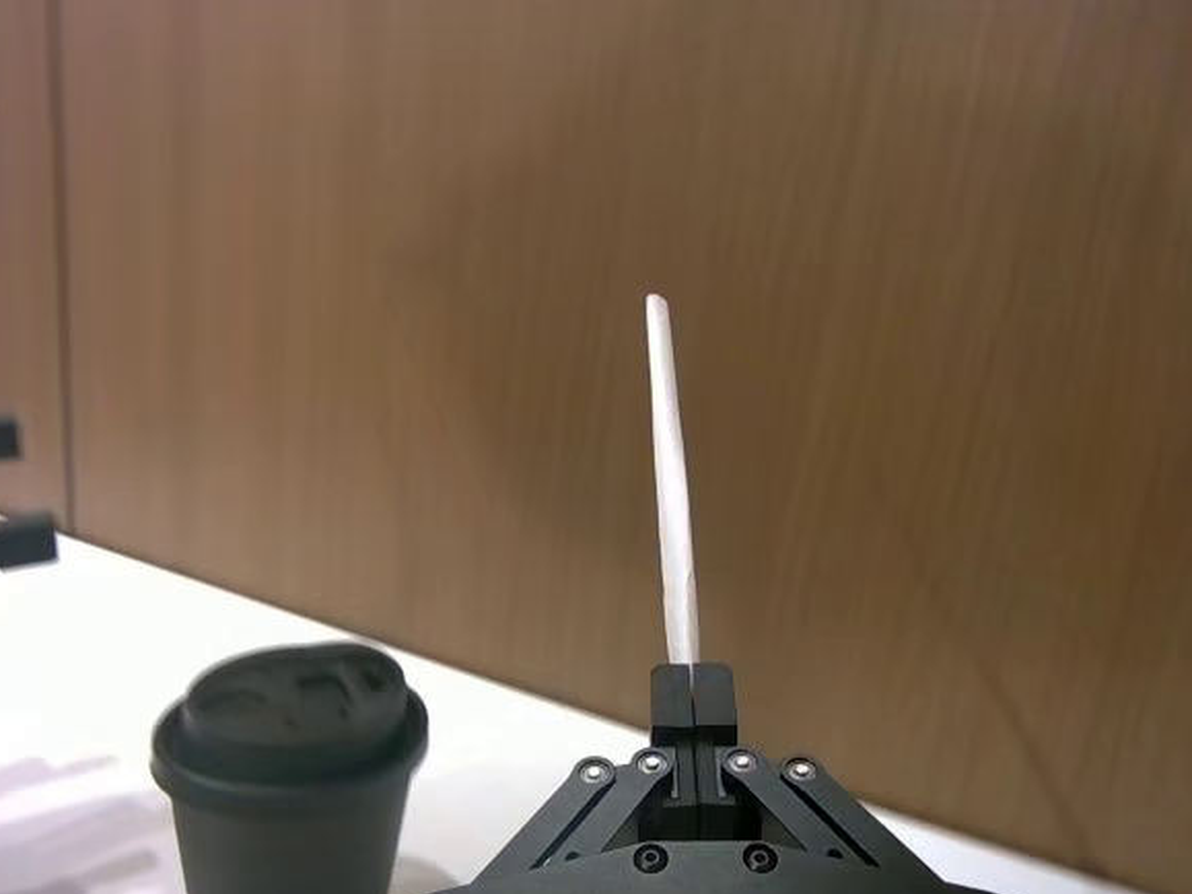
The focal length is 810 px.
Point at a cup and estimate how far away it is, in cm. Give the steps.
Position in the image: (268, 849)
Edge pixels: (178, 843), (411, 782)
Size in pixels = √((411 − 178)² + (843 − 782)²) = 241 px
True size ≈ 7.4 cm
Depth = focal length × true size ÷ size in pixels = 810 × 7.4 ÷ 241 = 24.9 cm
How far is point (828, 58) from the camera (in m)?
0.38
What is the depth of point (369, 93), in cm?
47.1
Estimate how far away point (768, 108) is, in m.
0.39
